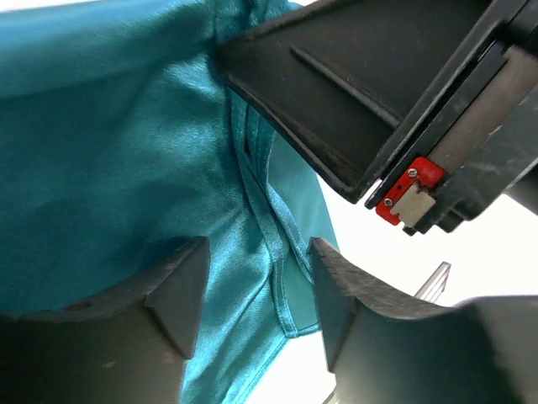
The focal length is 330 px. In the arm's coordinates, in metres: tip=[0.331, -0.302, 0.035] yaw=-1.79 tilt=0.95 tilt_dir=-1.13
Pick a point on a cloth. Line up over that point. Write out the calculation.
Cloth: at (131, 155)
Spot straight below the gripper: (222, 227)
Gap right in the image: about -0.042 m
Gap up in the image: about 0.044 m
Image right, in the arm's axes = (cos(yaw), sin(yaw)) = (cos(-1.79), sin(-1.79)) = (-0.217, -0.976)
Image up, in the arm's axes = (-sin(yaw), cos(yaw)) = (0.976, -0.217)
Move = gap right * image right + gap up * image up = -0.042 * (-0.217, -0.976) + 0.044 * (0.976, -0.217) = (0.052, 0.031) m
New position = tip + move = (0.331, -0.302) + (0.052, 0.031) = (0.383, -0.271) m
Distance to move = sqrt(0.052^2 + 0.031^2) = 0.061 m
Lined up already (within 0.02 m)? 0.061 >= 0.02, so no
